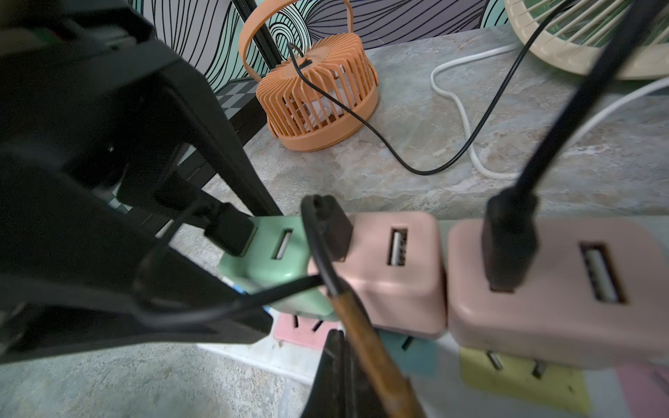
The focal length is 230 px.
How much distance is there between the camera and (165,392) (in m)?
0.16

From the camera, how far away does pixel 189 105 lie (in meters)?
0.09

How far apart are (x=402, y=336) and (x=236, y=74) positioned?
2.081ft

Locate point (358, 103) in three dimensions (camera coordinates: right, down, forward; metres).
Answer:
(0.020, -0.107, 0.263)

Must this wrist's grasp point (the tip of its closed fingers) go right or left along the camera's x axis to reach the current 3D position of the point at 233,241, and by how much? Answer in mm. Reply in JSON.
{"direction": "left", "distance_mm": 45}

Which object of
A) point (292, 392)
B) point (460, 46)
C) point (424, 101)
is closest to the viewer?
point (292, 392)

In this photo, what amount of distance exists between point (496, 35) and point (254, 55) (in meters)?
0.51

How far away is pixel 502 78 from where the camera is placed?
0.750 ft

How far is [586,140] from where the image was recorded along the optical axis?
157mm

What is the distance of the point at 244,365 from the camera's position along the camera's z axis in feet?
0.50

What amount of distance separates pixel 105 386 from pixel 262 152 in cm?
26.4

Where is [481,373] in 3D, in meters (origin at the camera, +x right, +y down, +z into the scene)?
(0.050, 0.055, 0.083)

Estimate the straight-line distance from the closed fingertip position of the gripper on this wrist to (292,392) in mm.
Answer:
65

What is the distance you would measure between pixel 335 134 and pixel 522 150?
6.74 inches

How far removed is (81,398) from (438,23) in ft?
1.84

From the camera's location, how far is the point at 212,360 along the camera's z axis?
6.40 inches

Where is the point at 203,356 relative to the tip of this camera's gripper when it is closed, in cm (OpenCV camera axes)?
(-9.8, 5.0, 7.2)

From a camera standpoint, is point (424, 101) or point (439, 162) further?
point (424, 101)

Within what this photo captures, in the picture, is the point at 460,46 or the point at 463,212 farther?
the point at 460,46

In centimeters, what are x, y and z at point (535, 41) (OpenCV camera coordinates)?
(15.1, -11.8, 18.0)

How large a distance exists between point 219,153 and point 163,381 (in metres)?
0.17

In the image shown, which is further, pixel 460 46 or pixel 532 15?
pixel 460 46

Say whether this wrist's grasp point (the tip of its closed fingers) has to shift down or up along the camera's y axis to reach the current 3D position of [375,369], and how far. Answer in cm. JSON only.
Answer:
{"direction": "up", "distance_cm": 2.1}

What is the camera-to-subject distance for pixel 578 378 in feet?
0.24

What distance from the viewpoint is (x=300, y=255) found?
0.09 metres

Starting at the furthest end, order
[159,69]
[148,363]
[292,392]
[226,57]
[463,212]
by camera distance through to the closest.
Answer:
[226,57] → [148,363] → [463,212] → [292,392] → [159,69]

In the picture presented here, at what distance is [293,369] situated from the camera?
11.1 centimetres
